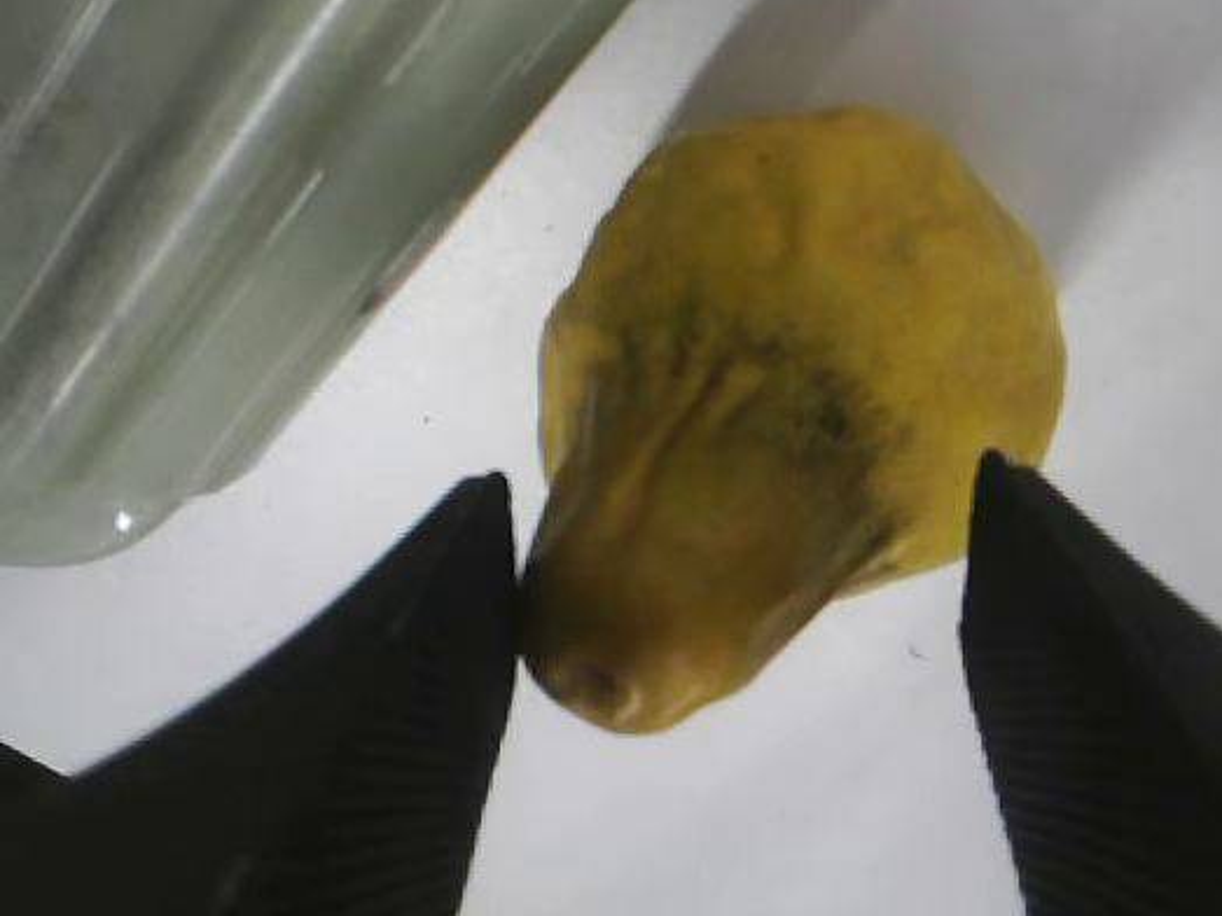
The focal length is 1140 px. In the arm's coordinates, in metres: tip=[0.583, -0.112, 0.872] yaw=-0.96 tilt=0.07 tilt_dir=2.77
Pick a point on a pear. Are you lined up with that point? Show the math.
Pear: pixel (786, 405)
Spot straight below the gripper: (741, 552)
Offset right in the picture: about 0.004 m
Offset up in the picture: about 0.013 m
Picture right, in the arm's axes = (cos(yaw), sin(yaw)) = (cos(-0.96), sin(-0.96)) = (0.574, -0.819)
Picture up, in the arm's axes = (-sin(yaw), cos(yaw)) = (0.819, 0.574)
Move = offset right * picture right + offset up * picture up = 0.004 * (0.574, -0.819) + 0.013 * (0.819, 0.574) = (0.013, 0.004) m
Target = tip + move = (0.583, -0.112) + (0.013, 0.004) = (0.596, -0.108) m
Distance to move = sqrt(0.013^2 + 0.004^2) = 0.014 m
Lined up (within 0.02 m)? 0.014 < 0.02, so yes
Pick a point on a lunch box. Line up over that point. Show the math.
Lunch box: pixel (260, 99)
Spot straight below the gripper: (741, 552)
Offset right in the picture: about -0.050 m
Offset up in the picture: about 0.044 m
Picture right, in the arm's axes = (cos(yaw), sin(yaw)) = (cos(-0.96), sin(-0.96)) = (0.574, -0.819)
Picture up, in the arm's axes = (-sin(yaw), cos(yaw)) = (0.819, 0.574)
Move = offset right * picture right + offset up * picture up = -0.050 * (0.574, -0.819) + 0.044 * (0.819, 0.574) = (0.007, 0.066) m
Target = tip + move = (0.583, -0.112) + (0.007, 0.066) = (0.590, -0.046) m
Distance to move = sqrt(0.007^2 + 0.066^2) = 0.066 m
Lined up before the move (within 0.02 m)? 0.066 >= 0.02, so no
